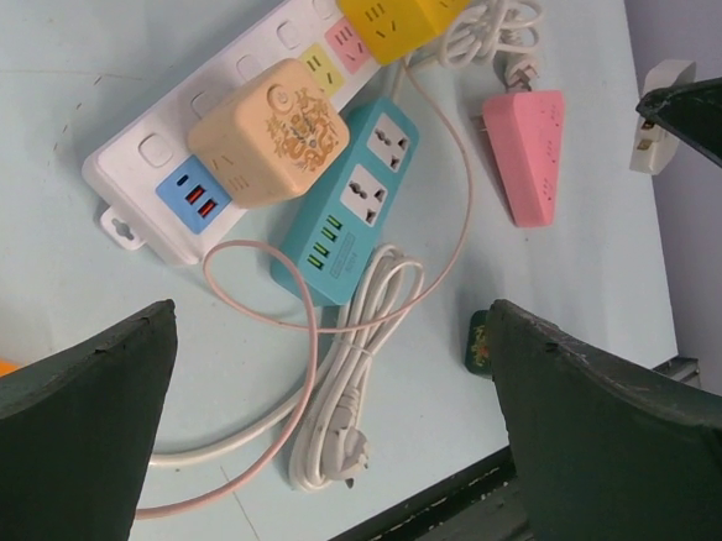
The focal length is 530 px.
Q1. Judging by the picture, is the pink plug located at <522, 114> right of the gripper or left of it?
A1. Right.

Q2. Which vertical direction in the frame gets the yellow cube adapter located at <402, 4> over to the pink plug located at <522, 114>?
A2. Down.

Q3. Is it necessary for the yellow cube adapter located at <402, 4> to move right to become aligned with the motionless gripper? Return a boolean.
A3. False

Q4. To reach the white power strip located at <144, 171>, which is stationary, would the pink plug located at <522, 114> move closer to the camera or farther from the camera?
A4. Closer.

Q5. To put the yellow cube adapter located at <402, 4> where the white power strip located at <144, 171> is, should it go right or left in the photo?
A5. Left.

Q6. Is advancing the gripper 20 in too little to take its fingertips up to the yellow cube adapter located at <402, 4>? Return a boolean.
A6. False

